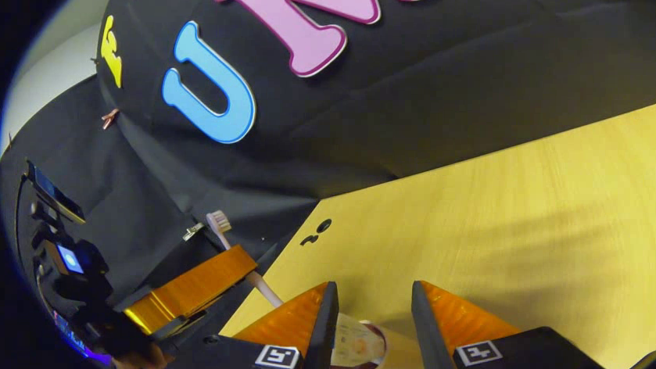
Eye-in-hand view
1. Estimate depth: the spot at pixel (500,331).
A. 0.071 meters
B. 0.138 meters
A
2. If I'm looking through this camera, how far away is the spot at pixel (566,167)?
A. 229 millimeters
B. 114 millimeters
A
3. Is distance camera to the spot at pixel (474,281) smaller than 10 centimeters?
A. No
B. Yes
A
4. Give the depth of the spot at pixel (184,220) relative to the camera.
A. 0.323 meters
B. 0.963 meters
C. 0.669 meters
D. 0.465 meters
B
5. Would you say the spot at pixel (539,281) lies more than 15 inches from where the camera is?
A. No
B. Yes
A
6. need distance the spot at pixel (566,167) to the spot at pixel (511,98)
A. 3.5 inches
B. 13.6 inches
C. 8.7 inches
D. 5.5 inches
D
